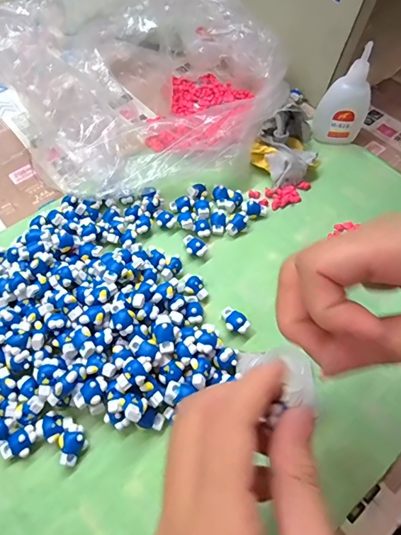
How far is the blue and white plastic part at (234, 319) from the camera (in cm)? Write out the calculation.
Endpoints: (221, 312), (248, 330)
True size ≈ 2.3 cm
Apparent size = √((248 - 221)² + (330 - 312)²) = 32 px
Focal length ≈ 390 px
Depth = focal length × true size / apparent size = 390 × 2.3 / 32 = 28.0 cm
